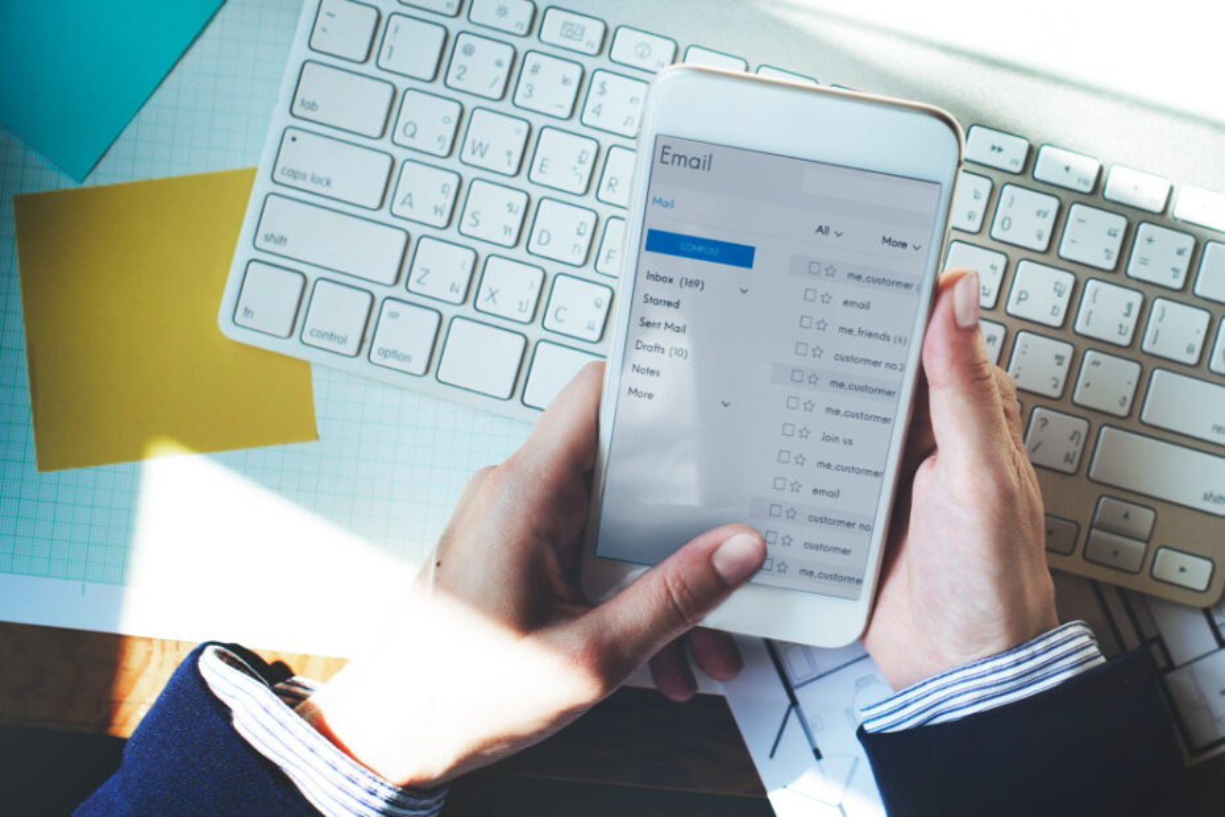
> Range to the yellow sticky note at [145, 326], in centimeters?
I'd say 26.3 centimeters.
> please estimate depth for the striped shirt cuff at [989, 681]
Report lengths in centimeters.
About 22.1 centimeters from the camera.
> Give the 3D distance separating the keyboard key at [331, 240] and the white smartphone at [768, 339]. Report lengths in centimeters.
Roughly 12.2 centimeters in a straight line.
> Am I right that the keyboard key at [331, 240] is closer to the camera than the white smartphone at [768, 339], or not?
no
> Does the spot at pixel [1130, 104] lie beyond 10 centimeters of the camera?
yes
